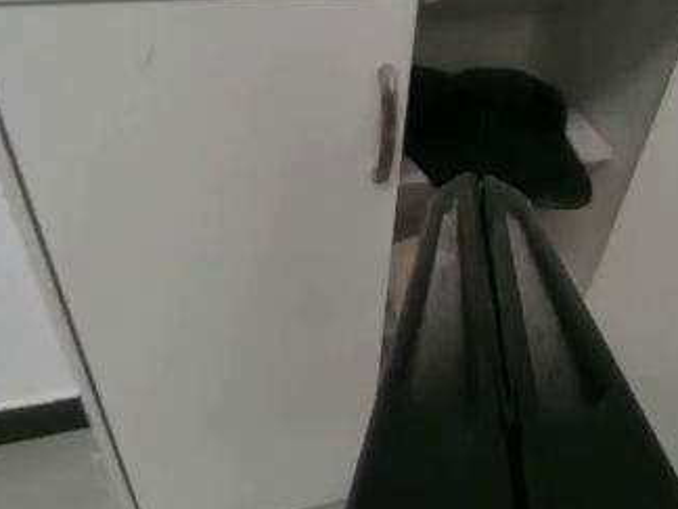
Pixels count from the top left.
Compute the depth of the point at (42, 195) in camera coordinates. Measure in centimetres. Just the number.
44.6
is the point at (13, 338) behind the point at (231, 390) depth-wise
yes
Find the depth of the point at (44, 231). Measure in centimetres. Just the number.
46.5
